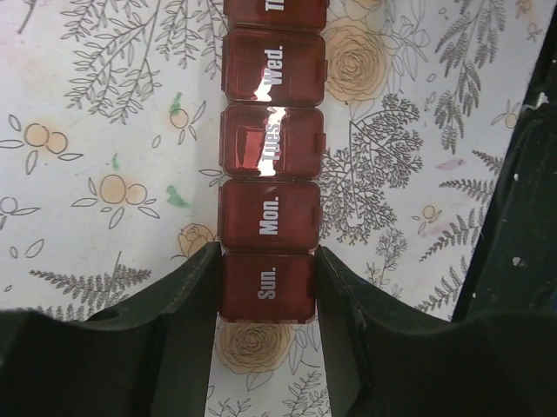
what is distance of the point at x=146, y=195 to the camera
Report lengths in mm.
153

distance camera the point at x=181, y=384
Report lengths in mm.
86

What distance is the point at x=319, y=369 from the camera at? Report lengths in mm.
183

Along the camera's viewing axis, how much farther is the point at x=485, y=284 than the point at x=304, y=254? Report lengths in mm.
73

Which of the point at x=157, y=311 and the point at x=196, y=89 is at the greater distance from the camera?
point at x=196, y=89

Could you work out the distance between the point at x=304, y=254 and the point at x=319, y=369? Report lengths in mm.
85

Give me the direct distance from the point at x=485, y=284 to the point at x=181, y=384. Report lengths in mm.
196

